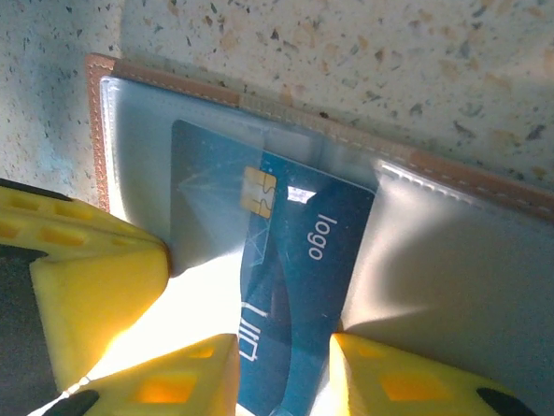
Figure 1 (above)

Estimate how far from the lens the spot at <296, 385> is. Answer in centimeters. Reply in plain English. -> The distance from the camera to the spot at <296, 385> is 9.9 cm.
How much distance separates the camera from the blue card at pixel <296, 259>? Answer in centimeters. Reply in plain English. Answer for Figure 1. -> The blue card at pixel <296, 259> sits 8.6 cm from the camera.
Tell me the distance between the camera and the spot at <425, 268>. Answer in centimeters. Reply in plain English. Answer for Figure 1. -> The depth of the spot at <425, 268> is 7.2 cm.
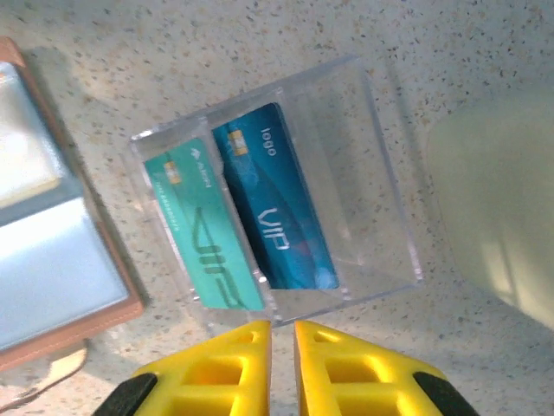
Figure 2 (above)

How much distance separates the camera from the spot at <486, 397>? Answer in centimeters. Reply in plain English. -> From the lens, the spot at <486, 397> is about 24.2 cm away.
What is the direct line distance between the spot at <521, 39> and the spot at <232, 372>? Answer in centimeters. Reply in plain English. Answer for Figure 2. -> The distance separating the spot at <521, 39> and the spot at <232, 372> is roughly 24.9 cm.
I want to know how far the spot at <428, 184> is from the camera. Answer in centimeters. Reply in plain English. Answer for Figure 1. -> From where the picture was taken, the spot at <428, 184> is about 6.7 cm away.
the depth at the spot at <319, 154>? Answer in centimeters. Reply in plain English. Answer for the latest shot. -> The distance between the lens and the spot at <319, 154> is 20.0 cm.
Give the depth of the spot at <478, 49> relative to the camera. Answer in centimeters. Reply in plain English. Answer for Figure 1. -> Seen from the camera, the spot at <478, 49> lies at a depth of 5.9 cm.
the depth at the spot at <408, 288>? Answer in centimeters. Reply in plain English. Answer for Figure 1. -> From the lens, the spot at <408, 288> is about 7.5 cm away.
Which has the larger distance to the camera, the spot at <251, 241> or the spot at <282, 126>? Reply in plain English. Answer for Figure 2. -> Seen from the camera, of the spot at <251, 241> and the spot at <282, 126> the further one is the spot at <251, 241>.
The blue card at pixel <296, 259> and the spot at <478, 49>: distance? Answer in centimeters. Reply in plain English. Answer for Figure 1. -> Measured in 3D, the distance from the blue card at pixel <296, 259> to the spot at <478, 49> is 5.4 cm.
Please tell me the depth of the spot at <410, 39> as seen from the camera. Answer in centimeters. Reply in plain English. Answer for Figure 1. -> The estimated depth of the spot at <410, 39> from the camera is 6.4 cm.
